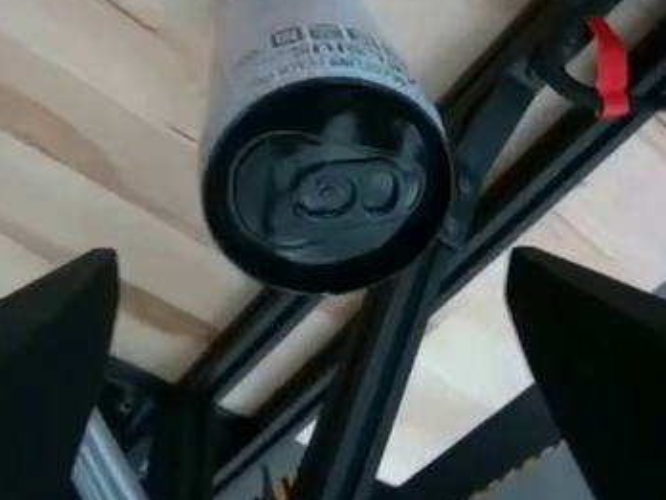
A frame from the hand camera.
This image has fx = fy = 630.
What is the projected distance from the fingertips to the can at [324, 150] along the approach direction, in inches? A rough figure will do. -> roughly 1 inch
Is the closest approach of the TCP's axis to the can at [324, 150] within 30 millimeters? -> yes
